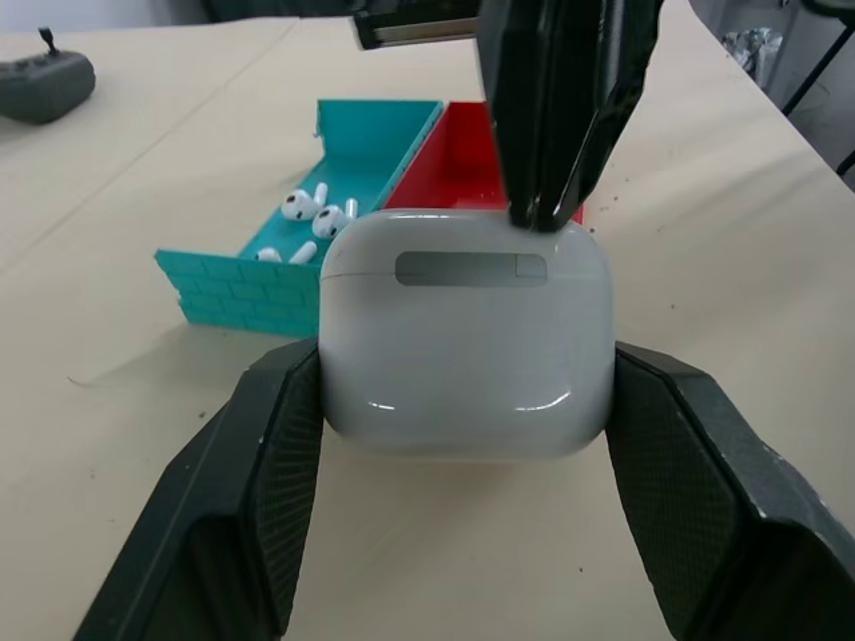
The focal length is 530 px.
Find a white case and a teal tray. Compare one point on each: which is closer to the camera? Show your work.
White case: at (465, 334), depth ≈ 8.8 cm
Teal tray: at (301, 227), depth ≈ 27.2 cm
Comparison: 8.8 < 27.2
Answer: white case
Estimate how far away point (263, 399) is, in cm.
7.5
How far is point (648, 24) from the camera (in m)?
0.090
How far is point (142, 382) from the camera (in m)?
0.197
